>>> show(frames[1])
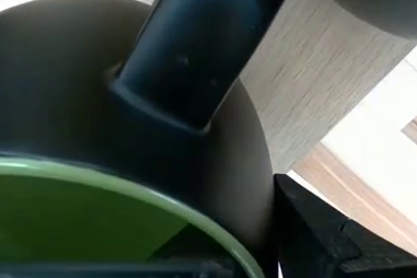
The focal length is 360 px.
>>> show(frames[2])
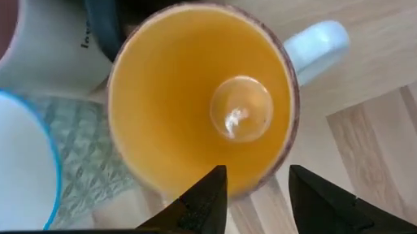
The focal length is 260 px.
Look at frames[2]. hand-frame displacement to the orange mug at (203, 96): 0.029 m to the left, then 0.020 m up, then 0.060 m forward
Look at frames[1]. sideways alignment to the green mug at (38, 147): 0.040 m to the left
